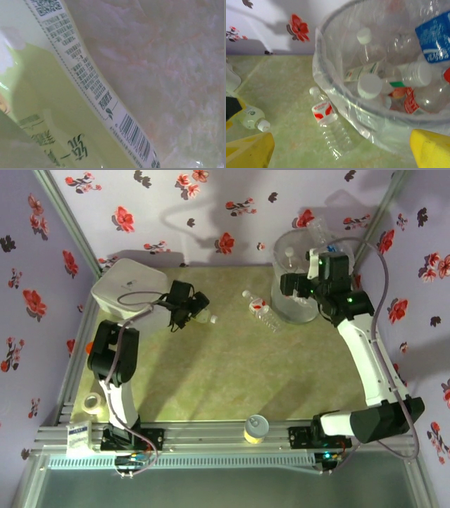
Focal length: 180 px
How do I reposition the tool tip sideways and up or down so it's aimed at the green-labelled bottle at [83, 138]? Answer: 0.7 inches left, 0.7 inches up.
